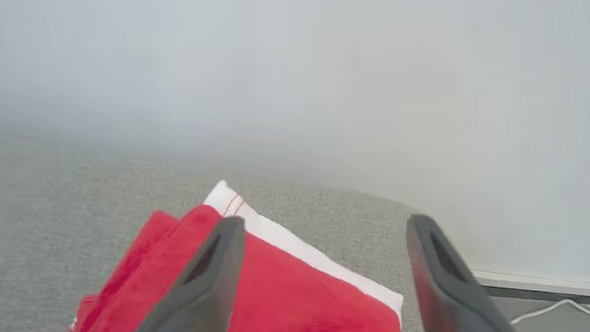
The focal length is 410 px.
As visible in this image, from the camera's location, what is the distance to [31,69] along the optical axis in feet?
1.387

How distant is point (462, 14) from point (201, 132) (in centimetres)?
29.8

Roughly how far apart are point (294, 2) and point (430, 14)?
12.1cm

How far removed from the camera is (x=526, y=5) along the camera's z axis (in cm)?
34.3

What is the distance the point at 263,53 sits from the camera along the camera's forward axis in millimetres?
400

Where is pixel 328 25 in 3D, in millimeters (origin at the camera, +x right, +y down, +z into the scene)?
(31, -127, 376)

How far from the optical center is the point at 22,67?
1.377 feet

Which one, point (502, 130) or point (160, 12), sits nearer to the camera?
point (160, 12)

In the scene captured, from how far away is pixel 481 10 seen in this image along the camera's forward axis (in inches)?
13.86

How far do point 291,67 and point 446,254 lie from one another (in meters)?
0.345

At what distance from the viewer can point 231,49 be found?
39.9 centimetres

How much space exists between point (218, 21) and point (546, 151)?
40.7cm

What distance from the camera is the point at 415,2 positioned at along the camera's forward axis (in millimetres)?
353

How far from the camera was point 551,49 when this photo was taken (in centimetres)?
37.2

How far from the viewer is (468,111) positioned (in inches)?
17.25

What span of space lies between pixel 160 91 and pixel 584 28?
414 mm

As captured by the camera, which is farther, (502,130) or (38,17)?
(502,130)

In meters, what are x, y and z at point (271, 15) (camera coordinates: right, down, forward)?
(-0.020, -0.133, 0.373)

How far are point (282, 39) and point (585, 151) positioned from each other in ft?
1.289

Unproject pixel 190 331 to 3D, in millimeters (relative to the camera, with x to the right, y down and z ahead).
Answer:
(-18, 29, 72)
